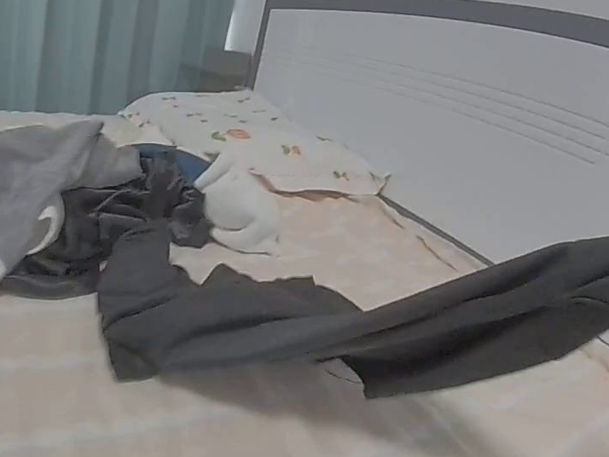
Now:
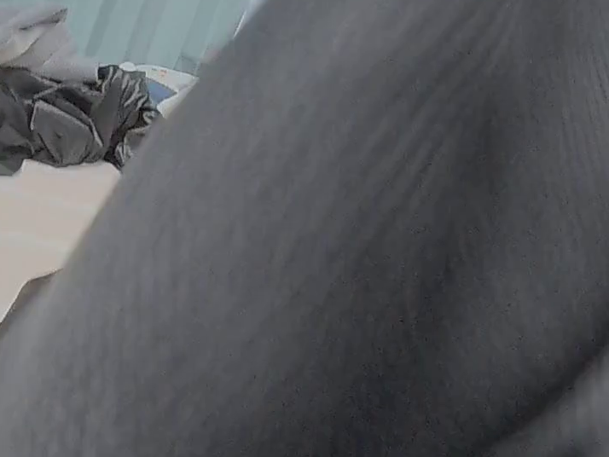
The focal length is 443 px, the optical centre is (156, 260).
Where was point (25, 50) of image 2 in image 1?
[81, 173]
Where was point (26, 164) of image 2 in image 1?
[103, 267]
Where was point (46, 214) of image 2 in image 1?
hidden
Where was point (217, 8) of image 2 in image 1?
[205, 11]
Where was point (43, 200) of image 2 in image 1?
hidden
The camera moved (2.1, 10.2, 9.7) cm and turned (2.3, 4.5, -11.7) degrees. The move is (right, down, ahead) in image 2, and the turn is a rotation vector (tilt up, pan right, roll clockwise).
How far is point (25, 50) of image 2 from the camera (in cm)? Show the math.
Same point in image 1: (81, 173)
Lens distortion: too large to triangulate
Depth by eye ≈ 38.9 cm
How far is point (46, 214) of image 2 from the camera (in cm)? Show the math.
Same point in image 1: hidden, so can't triangulate
Depth by eye ≈ 32.1 cm
